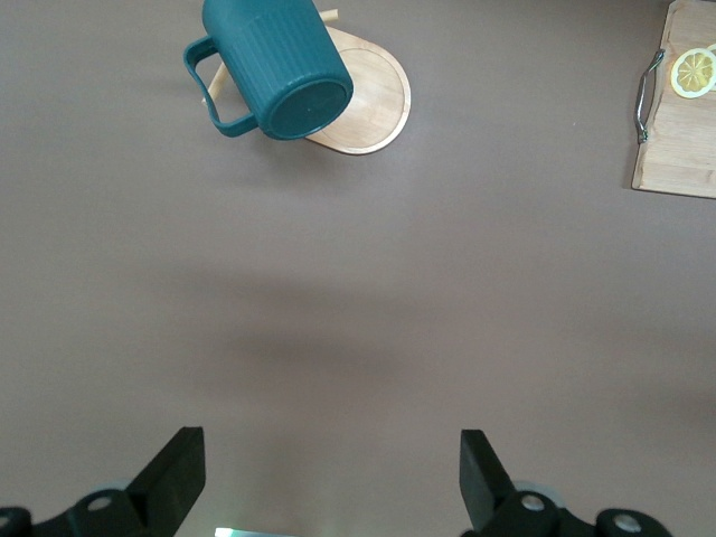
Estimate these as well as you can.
closest to cam between the spot at (52, 156) and the spot at (562, 404)?
Answer:
the spot at (52, 156)
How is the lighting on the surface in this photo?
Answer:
Soft and dim, with blurry shadows
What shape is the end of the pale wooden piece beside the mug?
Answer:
It is rounded, with a circular outline marked on it.
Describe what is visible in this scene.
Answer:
A teal ribbed mug hangs upside down or tilts over a light wooden piece with a rounded end, near the top of a plain grey-brown surface. Part of a wooden board with a metal handle and lemon slices shows at the upper right. Two black gripper fingers reach in from the bottom edge.
Depth reading at the cup at (274, 67)?
Answer:
28.4 cm
Order the spot at (49, 203) and the spot at (609, 335) by distance to the camera: which is closest?
Answer:
the spot at (49, 203)
Determine the distance from the cup at (274, 67) to the spot at (562, 404).
Answer:
61.8 cm
